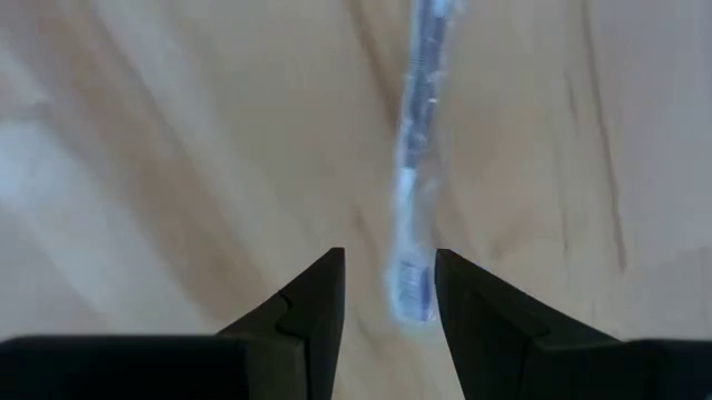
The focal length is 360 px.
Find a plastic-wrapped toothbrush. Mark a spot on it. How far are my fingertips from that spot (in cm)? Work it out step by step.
Where the fingertips would meet: at (391, 262), depth ≈ 10.9 cm
Plastic-wrapped toothbrush: at (412, 268), depth ≈ 15.7 cm
Ahead = object depth - fingertip depth = 15.7 - 10.9 = 4.8 cm
Right of the fingertips ≈ 1.4 cm
Down from the fingertips ≈ 1.1 cm
Straight-line distance = √(ahead² + right² + down²) = √(4.8² + 1.4² + 1.1²) = 5.1 cm
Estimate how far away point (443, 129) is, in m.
0.13
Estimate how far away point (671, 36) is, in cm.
12.1
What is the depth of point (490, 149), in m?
0.14
